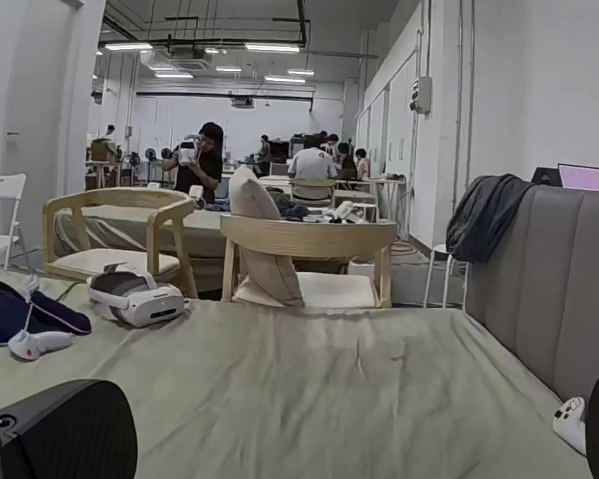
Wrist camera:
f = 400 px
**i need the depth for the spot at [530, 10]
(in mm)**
2624 millimetres.

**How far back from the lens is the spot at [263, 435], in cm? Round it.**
Maybe 55 centimetres.

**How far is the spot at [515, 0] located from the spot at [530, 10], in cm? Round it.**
Just about 35 centimetres.

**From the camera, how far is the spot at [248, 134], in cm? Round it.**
The depth is 700 centimetres.

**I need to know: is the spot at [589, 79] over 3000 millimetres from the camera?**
no

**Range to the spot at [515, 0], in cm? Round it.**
Its depth is about 285 centimetres.

